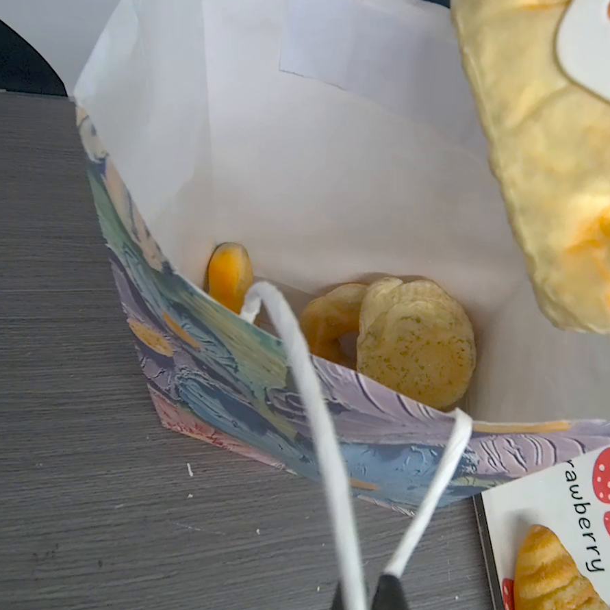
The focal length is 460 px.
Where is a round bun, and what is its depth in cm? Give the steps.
Position in the image: (417, 348)
Endpoints: (376, 317), (475, 368)
Apparent size = √((475 - 376)² + (368 - 317)²) = 111 px
Real size ≈ 7.9 cm
Depth = focal length · real size / apparent size = 460 · 7.9 / 111 = 32.7 cm
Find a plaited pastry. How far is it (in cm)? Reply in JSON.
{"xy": [595, 185], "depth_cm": 11.3}
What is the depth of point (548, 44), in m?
0.11
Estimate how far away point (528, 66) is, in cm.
11.3
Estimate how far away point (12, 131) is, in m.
0.46
